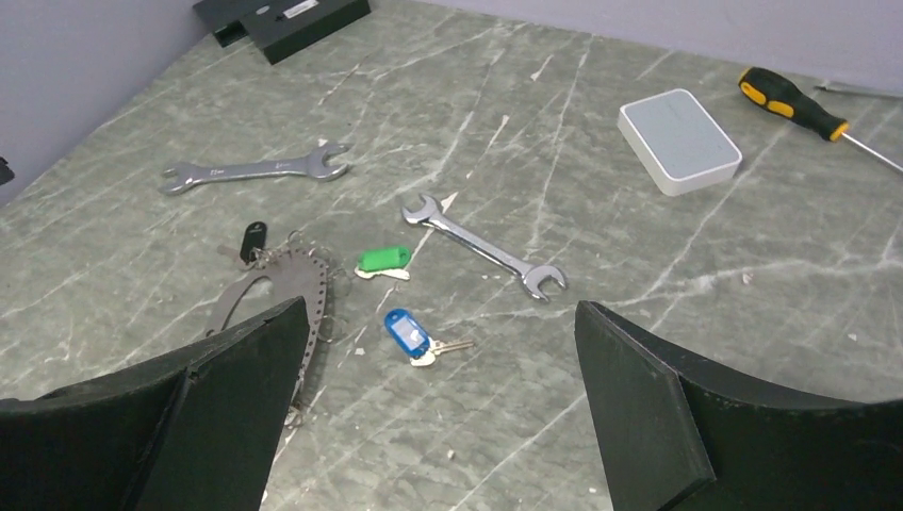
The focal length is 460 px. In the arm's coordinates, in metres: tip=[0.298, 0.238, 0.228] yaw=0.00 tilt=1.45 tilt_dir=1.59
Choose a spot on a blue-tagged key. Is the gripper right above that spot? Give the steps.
Blue-tagged key: at (412, 338)
Where the gripper would land: (506, 444)
Offset right in the image ≈ -0.071 m
Offset up in the image ≈ 0.083 m
Image right, in the arm's axes = (cos(yaw), sin(yaw)) = (cos(0.00), sin(0.00)) = (1.000, 0.000)
Image up, in the arm's axes = (-sin(yaw), cos(yaw)) = (0.000, 1.000)
Move = offset right × image right + offset up × image up = -0.071 × (1.000, 0.000) + 0.083 × (0.000, 1.000) = (-0.071, 0.083) m
Target = tip + move = (0.298, 0.238) + (-0.071, 0.083) = (0.227, 0.321) m
Distance to move = √((-0.071)² + 0.083²) = 0.109 m
Lined up (within 0.02 m)? 0.109 ≥ 0.02, so no
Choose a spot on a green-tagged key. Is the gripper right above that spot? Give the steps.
Green-tagged key: at (390, 258)
Where the gripper would land: (506, 444)
Offset right in the image ≈ -0.096 m
Offset up in the image ≈ 0.162 m
Image right, in the arm's axes = (cos(yaw), sin(yaw)) = (cos(0.00), sin(0.00)) = (1.000, 0.000)
Image up, in the arm's axes = (-sin(yaw), cos(yaw)) = (0.000, 1.000)
Move = offset right × image right + offset up × image up = -0.096 × (1.000, 0.000) + 0.162 × (0.000, 1.000) = (-0.096, 0.162) m
Target = tip + move = (0.298, 0.238) + (-0.096, 0.162) = (0.202, 0.400) m
Distance to move = √((-0.096)² + 0.162²) = 0.188 m
Lined up (within 0.02 m)? 0.188 ≥ 0.02, so no
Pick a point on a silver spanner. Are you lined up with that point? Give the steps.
Silver spanner: at (427, 215)
Where the gripper would land: (506, 444)
Offset right in the image ≈ -0.062 m
Offset up in the image ≈ 0.204 m
Image right, in the arm's axes = (cos(yaw), sin(yaw)) = (cos(0.00), sin(0.00)) = (1.000, 0.000)
Image up, in the arm's axes = (-sin(yaw), cos(yaw)) = (0.000, 1.000)
Move = offset right × image right + offset up × image up = -0.062 × (1.000, 0.000) + 0.204 × (0.000, 1.000) = (-0.062, 0.204) m
Target = tip + move = (0.298, 0.238) + (-0.062, 0.204) = (0.236, 0.442) m
Distance to move = √((-0.062)² + 0.204²) = 0.213 m
Lined up (within 0.02 m)? 0.213 ≥ 0.02, so no
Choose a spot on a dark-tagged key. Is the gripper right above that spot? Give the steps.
Dark-tagged key: at (255, 233)
Where the gripper would land: (506, 444)
Offset right in the image ≈ -0.240 m
Offset up in the image ≈ 0.204 m
Image right, in the arm's axes = (cos(yaw), sin(yaw)) = (cos(0.00), sin(0.00)) = (1.000, 0.000)
Image up, in the arm's axes = (-sin(yaw), cos(yaw)) = (0.000, 1.000)
Move = offset right × image right + offset up × image up = -0.240 × (1.000, 0.000) + 0.204 × (0.000, 1.000) = (-0.240, 0.204) m
Target = tip + move = (0.298, 0.238) + (-0.240, 0.204) = (0.058, 0.442) m
Distance to move = √((-0.240)² + 0.204²) = 0.315 m
Lined up (within 0.02 m)? 0.315 ≥ 0.02, so no
